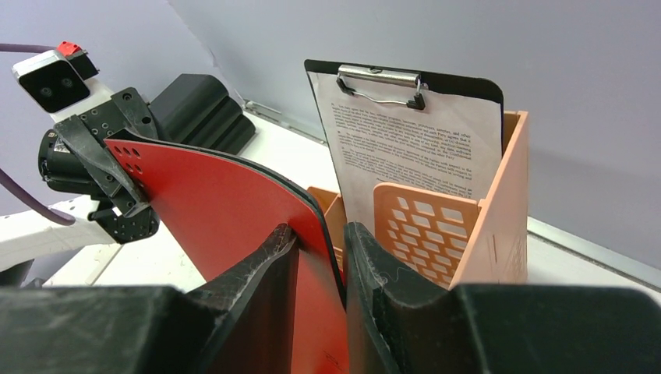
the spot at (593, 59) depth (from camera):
0.27 metres.
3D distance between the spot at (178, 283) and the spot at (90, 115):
0.45 metres.
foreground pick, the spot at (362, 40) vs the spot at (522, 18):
The spot at (522, 18).
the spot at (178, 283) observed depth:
0.66 metres.
